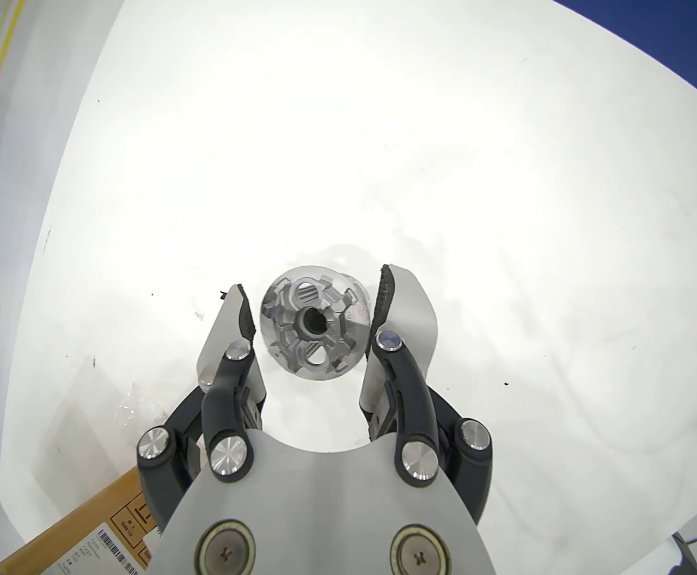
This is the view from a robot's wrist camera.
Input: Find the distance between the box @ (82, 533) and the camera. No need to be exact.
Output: approx. 18 cm
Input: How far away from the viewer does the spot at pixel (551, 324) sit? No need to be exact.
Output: approx. 14 cm
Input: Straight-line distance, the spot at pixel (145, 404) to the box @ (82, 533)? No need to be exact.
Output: approx. 11 cm
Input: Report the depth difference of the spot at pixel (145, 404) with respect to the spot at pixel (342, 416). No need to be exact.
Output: approx. 6 cm
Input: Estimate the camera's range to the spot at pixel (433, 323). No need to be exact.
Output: approx. 10 cm
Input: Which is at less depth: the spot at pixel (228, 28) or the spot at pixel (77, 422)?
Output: the spot at pixel (228, 28)
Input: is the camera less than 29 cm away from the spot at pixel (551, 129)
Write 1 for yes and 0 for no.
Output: 1
